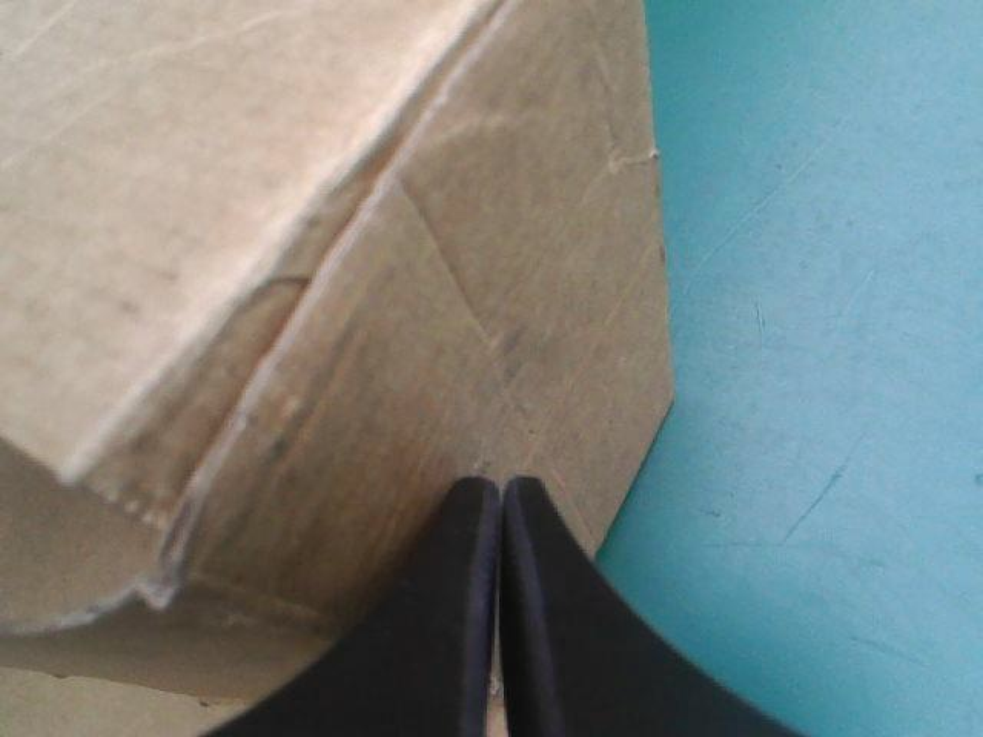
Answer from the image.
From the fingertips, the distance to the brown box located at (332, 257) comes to 62 millimetres.
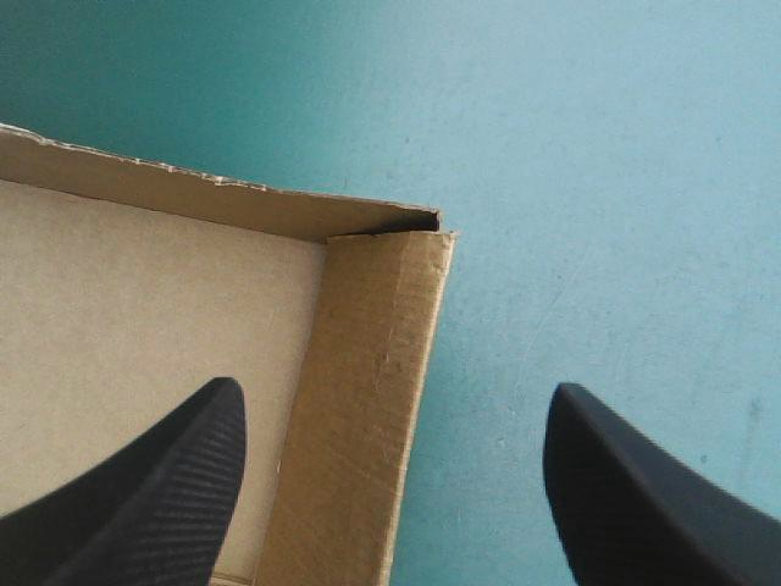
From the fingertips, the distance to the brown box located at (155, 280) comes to 207 millimetres.
